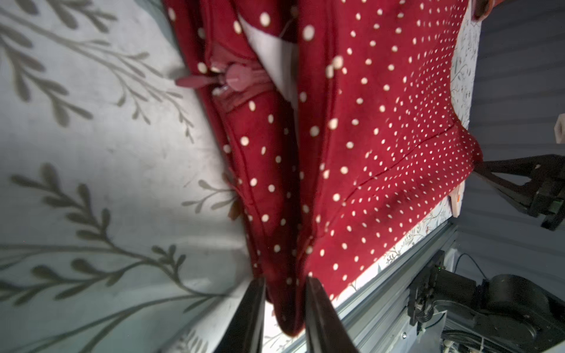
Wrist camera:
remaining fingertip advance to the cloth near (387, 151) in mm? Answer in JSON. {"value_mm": 93}
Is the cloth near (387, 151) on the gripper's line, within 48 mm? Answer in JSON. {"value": false}
